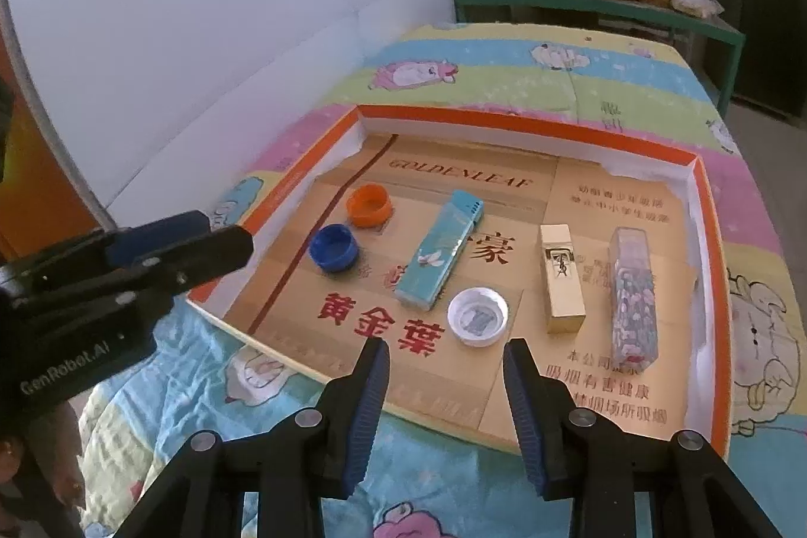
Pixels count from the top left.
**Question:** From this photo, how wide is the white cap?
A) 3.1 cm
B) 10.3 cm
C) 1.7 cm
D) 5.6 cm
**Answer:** A

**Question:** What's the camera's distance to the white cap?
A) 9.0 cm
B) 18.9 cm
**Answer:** B

